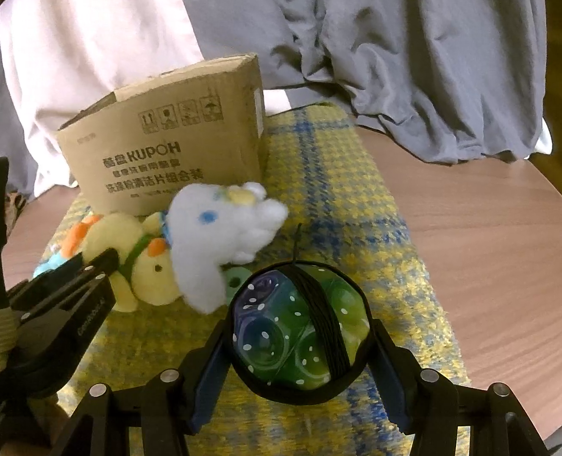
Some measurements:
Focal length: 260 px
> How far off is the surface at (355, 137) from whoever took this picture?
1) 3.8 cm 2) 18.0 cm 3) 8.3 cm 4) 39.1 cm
4) 39.1 cm
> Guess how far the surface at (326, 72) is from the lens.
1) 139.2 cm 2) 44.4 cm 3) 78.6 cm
2) 44.4 cm
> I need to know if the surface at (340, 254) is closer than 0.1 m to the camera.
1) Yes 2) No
2) No
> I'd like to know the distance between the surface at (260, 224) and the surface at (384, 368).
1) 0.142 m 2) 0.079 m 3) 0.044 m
1) 0.142 m
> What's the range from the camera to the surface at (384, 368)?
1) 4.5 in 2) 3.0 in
2) 3.0 in
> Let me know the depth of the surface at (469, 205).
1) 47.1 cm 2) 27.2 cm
2) 27.2 cm
